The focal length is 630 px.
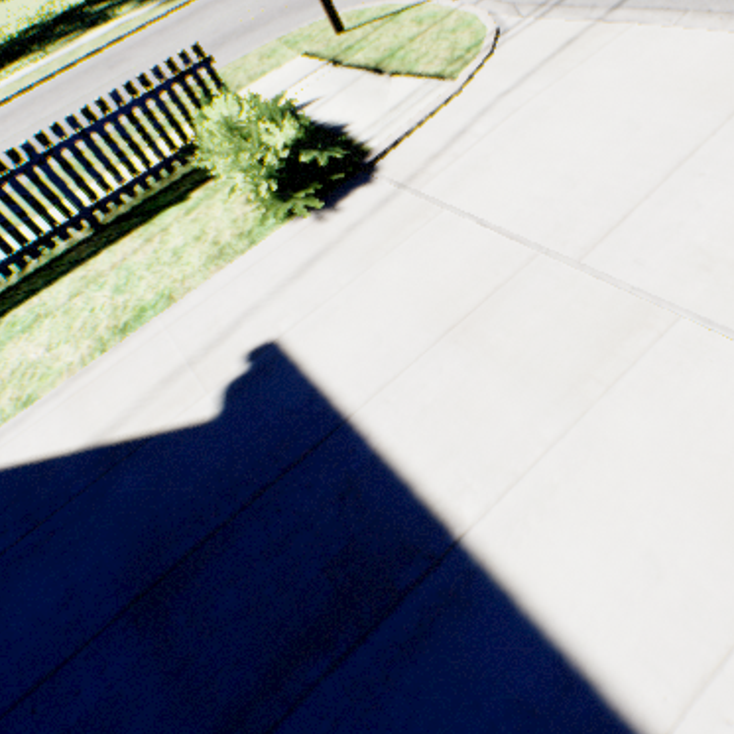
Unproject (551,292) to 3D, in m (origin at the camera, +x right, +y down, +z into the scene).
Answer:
(1.30, -0.53, 4.23)

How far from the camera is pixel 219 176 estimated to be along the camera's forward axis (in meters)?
7.96

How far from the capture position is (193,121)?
7.95 m

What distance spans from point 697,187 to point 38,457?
554 centimetres

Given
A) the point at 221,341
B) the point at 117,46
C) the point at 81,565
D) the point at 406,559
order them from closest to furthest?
1. the point at 406,559
2. the point at 81,565
3. the point at 221,341
4. the point at 117,46

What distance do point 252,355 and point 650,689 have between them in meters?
3.67

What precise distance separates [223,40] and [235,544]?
1254 cm

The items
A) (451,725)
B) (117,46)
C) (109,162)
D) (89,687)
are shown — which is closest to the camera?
(451,725)

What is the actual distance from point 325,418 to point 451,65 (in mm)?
5160

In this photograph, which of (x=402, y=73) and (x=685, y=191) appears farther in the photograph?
(x=402, y=73)

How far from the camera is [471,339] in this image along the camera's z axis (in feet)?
14.1

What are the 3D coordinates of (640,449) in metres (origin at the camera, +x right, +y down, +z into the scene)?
(1.44, 0.43, 3.21)

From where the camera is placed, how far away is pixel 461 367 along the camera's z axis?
417 cm

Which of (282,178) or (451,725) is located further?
(282,178)

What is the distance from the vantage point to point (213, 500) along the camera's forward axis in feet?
14.5

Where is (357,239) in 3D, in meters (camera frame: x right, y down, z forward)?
(-0.07, -1.20, 5.78)

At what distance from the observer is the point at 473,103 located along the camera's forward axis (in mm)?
6522

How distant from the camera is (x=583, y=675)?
108 inches

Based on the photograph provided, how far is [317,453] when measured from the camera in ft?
14.0

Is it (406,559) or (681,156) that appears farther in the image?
(681,156)

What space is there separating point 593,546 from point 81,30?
2586 centimetres

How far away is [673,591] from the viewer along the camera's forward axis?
9.00 ft

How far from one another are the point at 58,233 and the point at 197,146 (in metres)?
2.02
